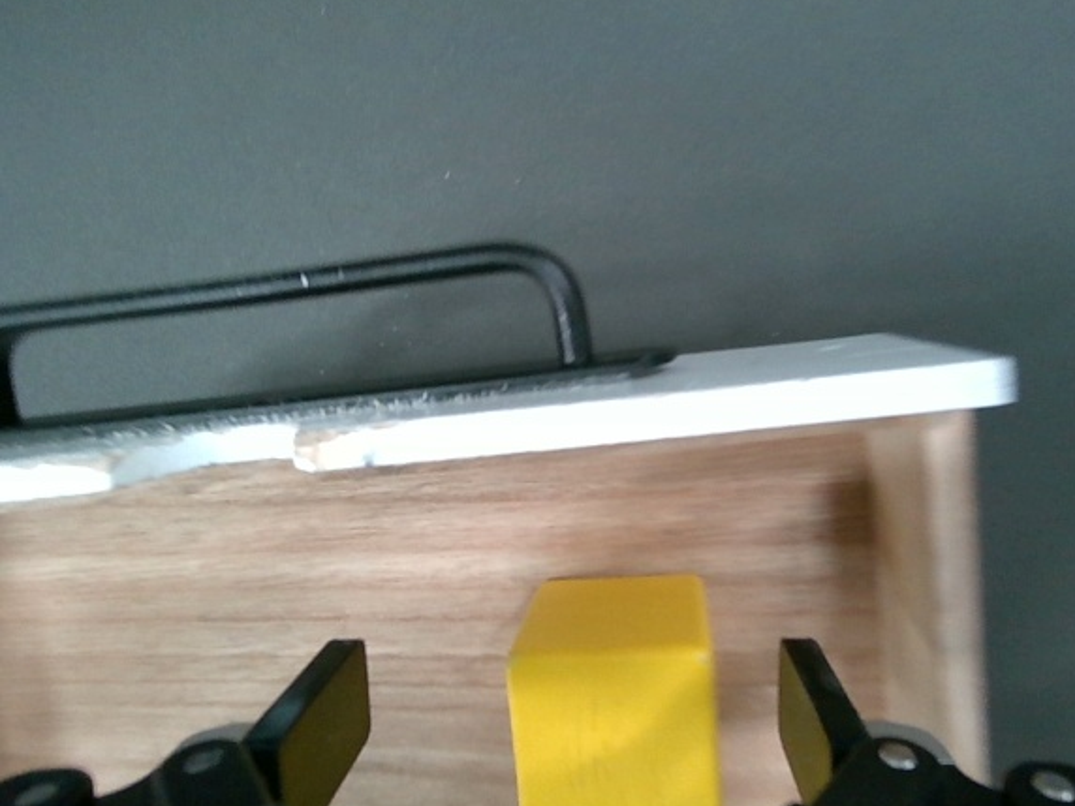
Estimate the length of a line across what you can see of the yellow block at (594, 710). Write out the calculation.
True span ~ 4.8 cm
Opposite edges: (511, 715), (716, 704)
Span in pixels = sqrt((716 - 511)**2 + (715 - 704)**2) = 205 px
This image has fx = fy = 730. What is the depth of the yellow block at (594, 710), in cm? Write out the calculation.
Distance from the camera = focal length * true span / span in pixels = 730 * 4.8 / 205 = 17.1 cm
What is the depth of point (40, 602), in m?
0.230
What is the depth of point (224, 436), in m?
0.164
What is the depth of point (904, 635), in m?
0.188
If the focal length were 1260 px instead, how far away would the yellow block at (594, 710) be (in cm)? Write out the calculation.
Distance from the camera = focal length * true span / span in pixels = 1260 * 4.8 / 205 = 29.5 cm
